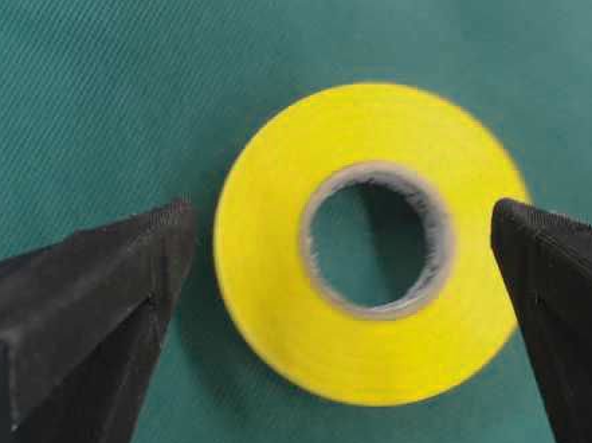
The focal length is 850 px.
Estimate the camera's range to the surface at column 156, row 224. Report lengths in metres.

Close to 0.145 m.

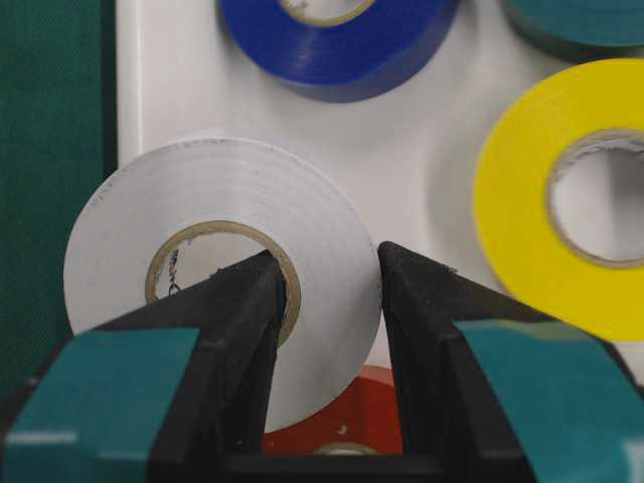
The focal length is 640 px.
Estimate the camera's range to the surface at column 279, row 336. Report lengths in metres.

Close to 0.135 m.

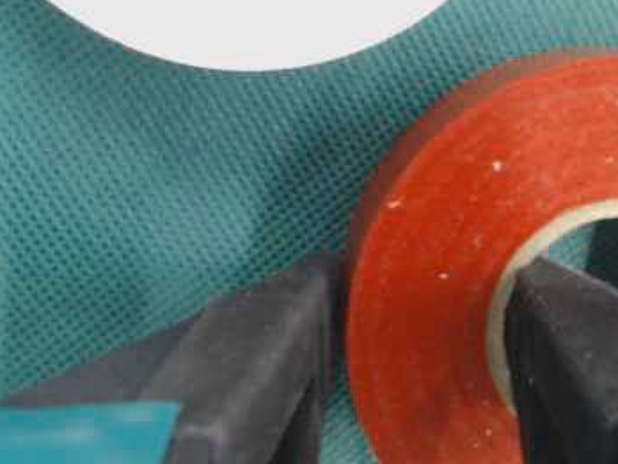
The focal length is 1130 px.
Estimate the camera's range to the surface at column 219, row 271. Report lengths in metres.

Close to 0.160 m.

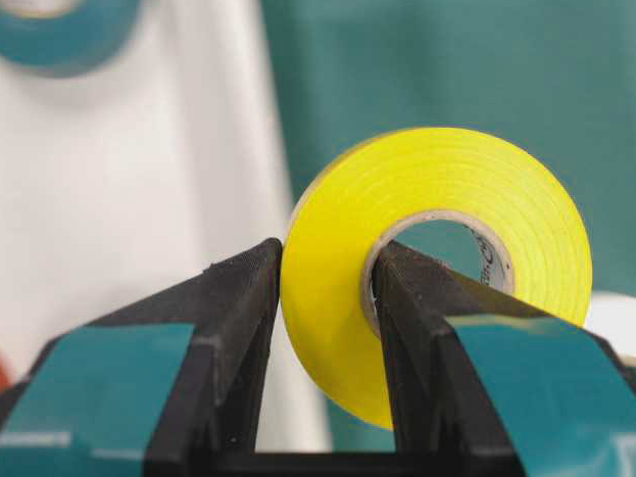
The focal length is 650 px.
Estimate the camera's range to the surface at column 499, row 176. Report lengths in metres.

Close to 0.134 m.

